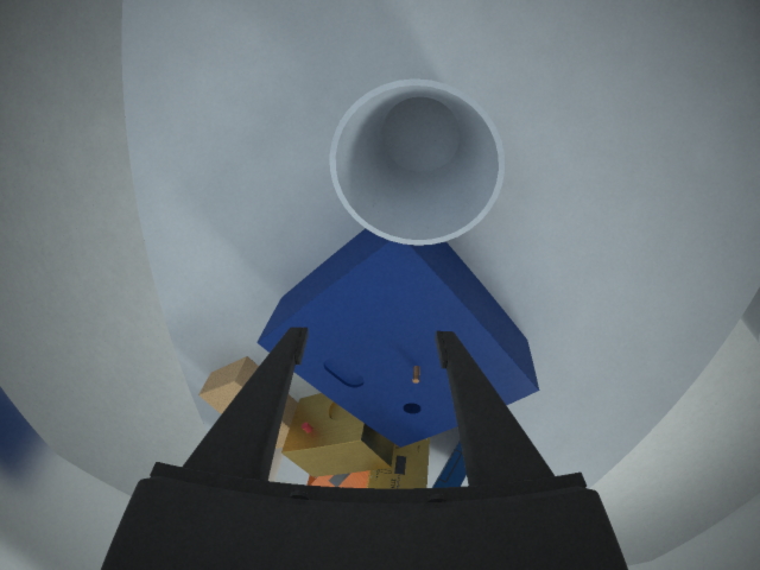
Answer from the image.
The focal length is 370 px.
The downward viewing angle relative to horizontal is 55°.
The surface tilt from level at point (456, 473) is 90°.
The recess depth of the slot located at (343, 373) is 0.003 metres.
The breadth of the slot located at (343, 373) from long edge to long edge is 0.019 metres.
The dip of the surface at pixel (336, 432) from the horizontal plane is 90°.
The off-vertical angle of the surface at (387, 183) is 9°.
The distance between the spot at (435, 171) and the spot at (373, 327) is 0.115 metres.
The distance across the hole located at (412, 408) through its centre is 0.016 metres.
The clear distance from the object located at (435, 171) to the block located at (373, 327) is 0.009 metres.
